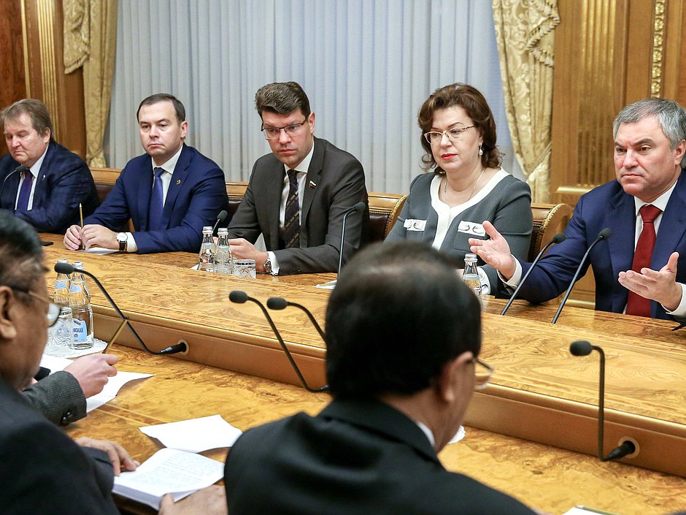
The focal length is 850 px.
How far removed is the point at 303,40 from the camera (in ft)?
18.7

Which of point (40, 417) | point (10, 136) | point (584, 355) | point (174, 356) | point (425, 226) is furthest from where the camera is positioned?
point (10, 136)

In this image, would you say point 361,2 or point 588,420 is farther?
point 361,2

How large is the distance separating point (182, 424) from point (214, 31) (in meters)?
4.78

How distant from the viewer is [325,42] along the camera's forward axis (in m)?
5.61

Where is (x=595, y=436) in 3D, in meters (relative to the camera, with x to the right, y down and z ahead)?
(0.46, 0.33, 1.57)

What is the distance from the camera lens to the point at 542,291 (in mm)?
2671

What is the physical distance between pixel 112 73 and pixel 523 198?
175 inches

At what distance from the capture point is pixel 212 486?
1.42 metres

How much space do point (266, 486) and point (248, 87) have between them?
524 cm

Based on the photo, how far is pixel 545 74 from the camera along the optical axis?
185 inches

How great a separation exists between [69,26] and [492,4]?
3417mm

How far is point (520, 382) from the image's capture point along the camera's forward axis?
5.64 ft

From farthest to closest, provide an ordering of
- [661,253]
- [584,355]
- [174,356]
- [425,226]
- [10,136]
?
[10,136], [425,226], [661,253], [174,356], [584,355]

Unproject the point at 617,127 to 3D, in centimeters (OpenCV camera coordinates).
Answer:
(91, -43, 288)

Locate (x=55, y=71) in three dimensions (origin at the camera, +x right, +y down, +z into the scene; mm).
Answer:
(-2263, -1458, 6618)

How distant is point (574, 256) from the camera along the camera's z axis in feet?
9.49

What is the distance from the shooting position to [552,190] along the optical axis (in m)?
4.72

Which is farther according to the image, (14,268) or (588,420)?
(588,420)

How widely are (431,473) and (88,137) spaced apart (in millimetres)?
6300

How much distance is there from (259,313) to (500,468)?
954 millimetres

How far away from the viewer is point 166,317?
2273 mm

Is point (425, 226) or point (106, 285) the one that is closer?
point (106, 285)
